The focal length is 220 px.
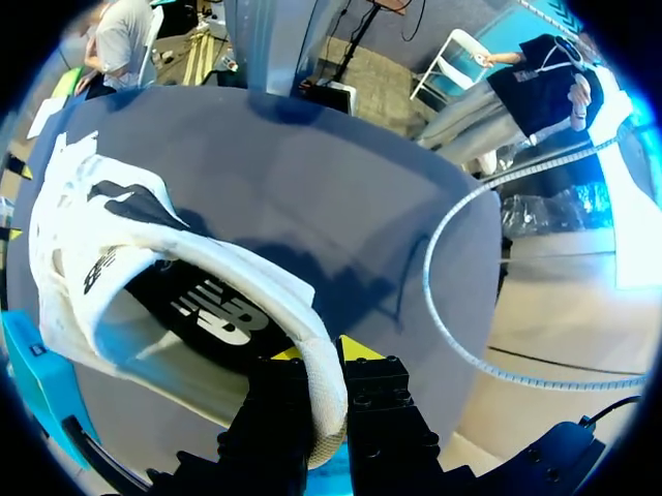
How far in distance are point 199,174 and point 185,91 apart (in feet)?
0.728

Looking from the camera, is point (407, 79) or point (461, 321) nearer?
point (461, 321)

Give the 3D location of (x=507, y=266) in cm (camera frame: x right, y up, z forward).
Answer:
(157.7, -11.4, 146.5)

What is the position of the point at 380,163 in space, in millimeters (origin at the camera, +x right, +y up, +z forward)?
(95, 167, 377)

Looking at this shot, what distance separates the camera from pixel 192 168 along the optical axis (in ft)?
0.937

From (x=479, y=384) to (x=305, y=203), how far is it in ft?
5.748

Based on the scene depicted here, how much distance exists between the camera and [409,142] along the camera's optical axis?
0.403 meters

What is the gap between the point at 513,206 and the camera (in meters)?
1.389

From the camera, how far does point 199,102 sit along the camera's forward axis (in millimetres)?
289

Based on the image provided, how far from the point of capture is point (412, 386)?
363mm

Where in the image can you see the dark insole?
(212, 310)

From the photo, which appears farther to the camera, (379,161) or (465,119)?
(465,119)

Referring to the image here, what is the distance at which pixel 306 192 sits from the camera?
0.334 m

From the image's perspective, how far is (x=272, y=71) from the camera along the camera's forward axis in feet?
1.696

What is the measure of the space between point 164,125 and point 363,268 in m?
0.456

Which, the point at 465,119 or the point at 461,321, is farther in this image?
the point at 465,119

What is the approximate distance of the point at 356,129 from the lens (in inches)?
14.53

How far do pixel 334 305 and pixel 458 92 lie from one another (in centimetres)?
246.1
